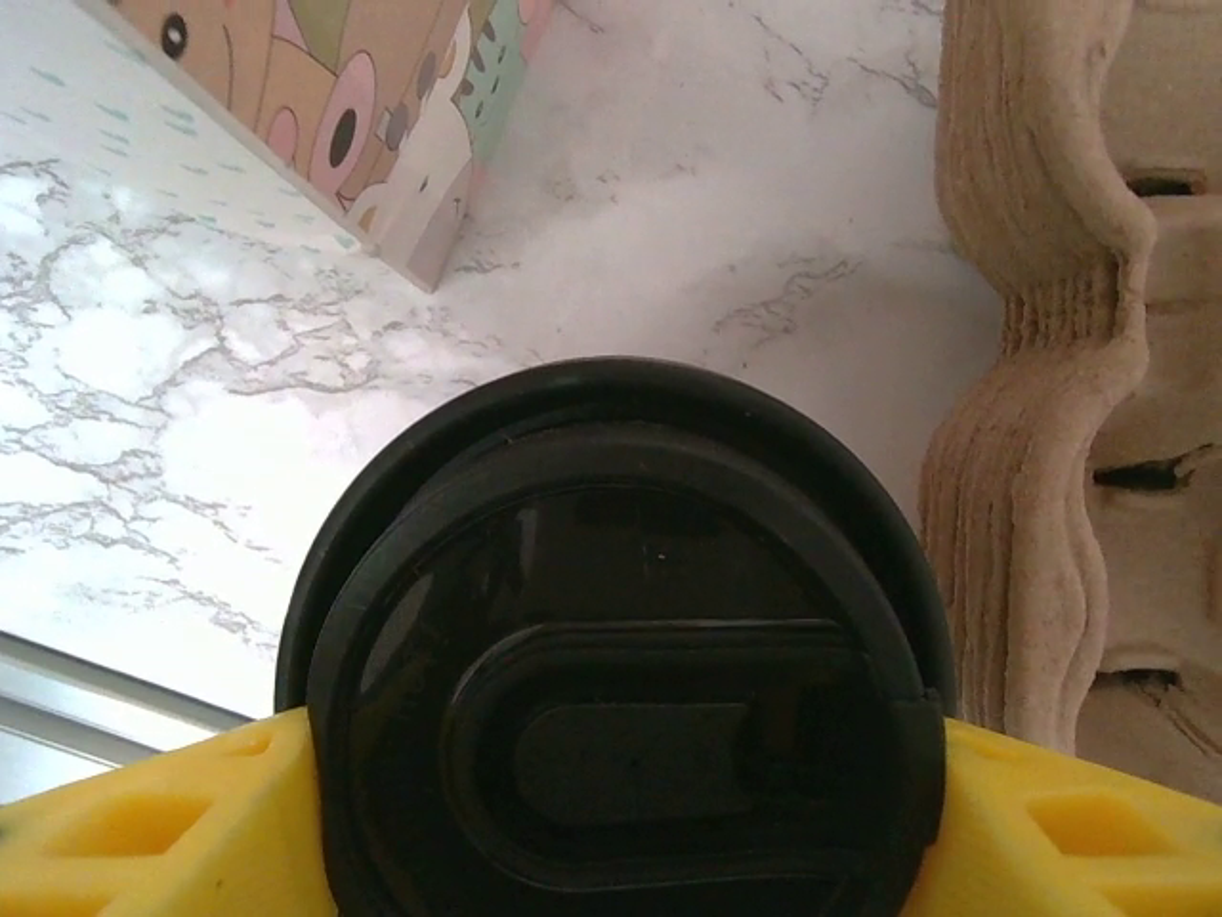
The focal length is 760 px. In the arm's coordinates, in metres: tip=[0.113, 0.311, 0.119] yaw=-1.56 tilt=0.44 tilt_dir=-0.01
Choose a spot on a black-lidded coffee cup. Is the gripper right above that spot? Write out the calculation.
Black-lidded coffee cup: at (621, 631)
Going straight down, the gripper lands at: (614, 750)
Gap right in the image ~ 0.000 m
Gap up in the image ~ 0.018 m
Image right, in the arm's axes = (cos(yaw), sin(yaw)) = (cos(-1.56), sin(-1.56)) = (0.011, -1.000)
Image up, in the arm's axes = (-sin(yaw), cos(yaw)) = (1.000, 0.011)
Move = gap right * image right + gap up * image up = 0.000 * (0.011, -1.000) + 0.018 * (1.000, 0.011) = (0.018, 0.000) m
Goal = tip + move = (0.113, 0.311) + (0.018, 0.000) = (0.131, 0.311) m
Length of the move = sqrt(0.018**2 + 0.000**2) = 0.018 m
Lined up (within 0.02 m)? 0.018 < 0.02, so yes
